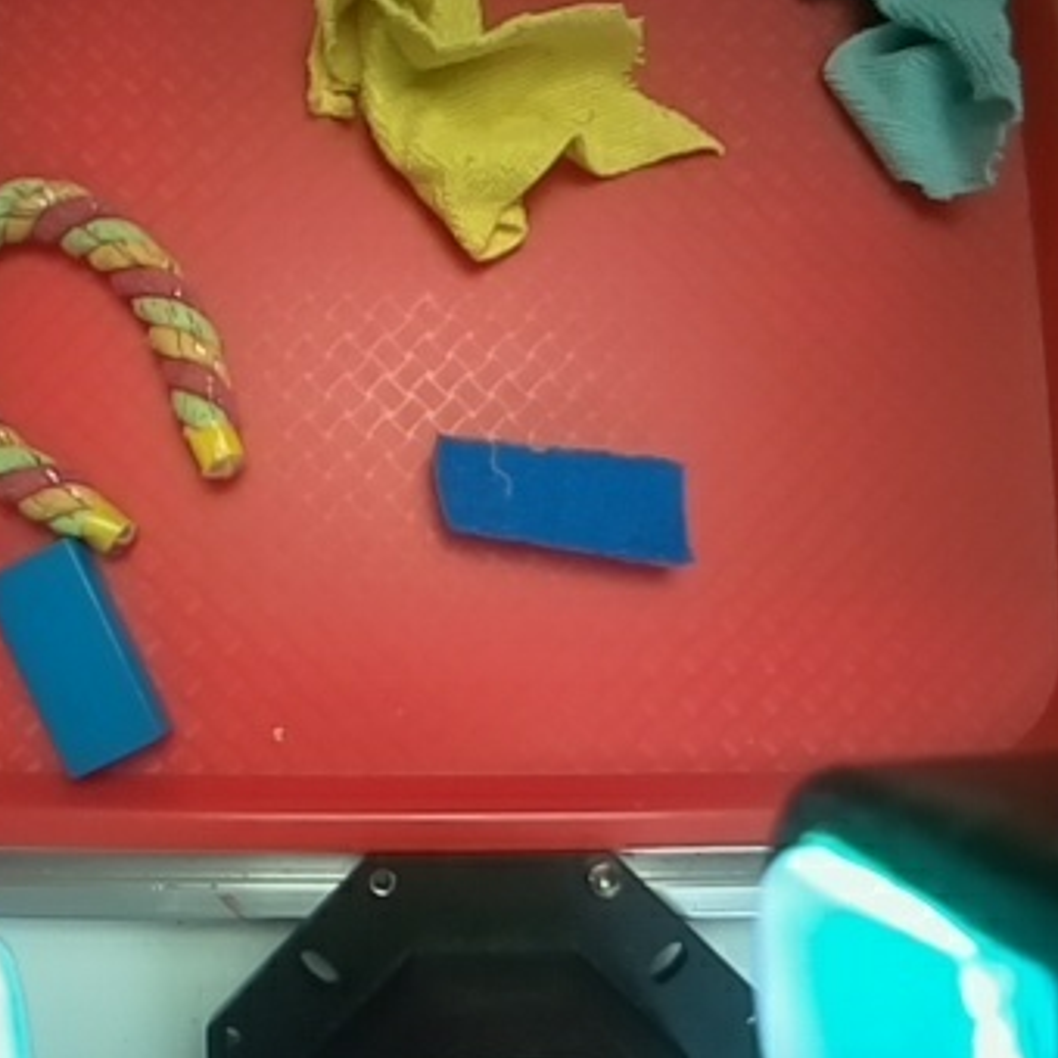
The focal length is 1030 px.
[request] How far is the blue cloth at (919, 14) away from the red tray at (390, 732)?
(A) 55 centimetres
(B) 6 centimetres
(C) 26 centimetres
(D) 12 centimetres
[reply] (C)
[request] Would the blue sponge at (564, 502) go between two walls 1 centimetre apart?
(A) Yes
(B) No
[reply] (B)
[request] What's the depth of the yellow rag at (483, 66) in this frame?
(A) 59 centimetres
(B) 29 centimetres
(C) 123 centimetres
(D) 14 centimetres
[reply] (B)
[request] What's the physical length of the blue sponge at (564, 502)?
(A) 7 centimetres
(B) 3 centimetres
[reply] (A)
